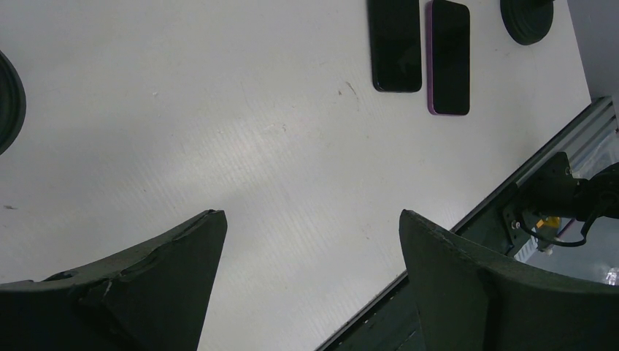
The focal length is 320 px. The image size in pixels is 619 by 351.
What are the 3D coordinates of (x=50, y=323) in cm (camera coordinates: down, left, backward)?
(2.4, 4.5, -5.3)

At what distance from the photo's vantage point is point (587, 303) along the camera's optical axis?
0.151ft

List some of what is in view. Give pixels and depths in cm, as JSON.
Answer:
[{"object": "bare table", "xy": [256, 146], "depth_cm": 31.4}]

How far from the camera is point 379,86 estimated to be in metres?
0.371

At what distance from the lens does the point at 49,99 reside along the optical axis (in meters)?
0.242

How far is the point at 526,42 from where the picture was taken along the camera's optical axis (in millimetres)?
489

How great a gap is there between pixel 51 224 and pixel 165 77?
0.149 m

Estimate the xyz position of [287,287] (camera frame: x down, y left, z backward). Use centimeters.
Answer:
(11.4, 2.7, -33.3)

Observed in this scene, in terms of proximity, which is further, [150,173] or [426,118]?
[426,118]

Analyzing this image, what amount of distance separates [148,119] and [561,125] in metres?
0.646

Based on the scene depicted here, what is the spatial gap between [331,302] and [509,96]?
1.346ft

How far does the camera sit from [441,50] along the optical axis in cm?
40.8

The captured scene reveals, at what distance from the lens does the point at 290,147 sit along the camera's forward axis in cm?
33.0

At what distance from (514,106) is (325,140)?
344mm

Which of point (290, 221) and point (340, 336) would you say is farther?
point (340, 336)

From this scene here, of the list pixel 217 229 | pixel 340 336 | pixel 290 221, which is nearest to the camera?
pixel 217 229

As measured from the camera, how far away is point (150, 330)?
0.084 metres

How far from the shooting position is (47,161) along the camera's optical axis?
243mm
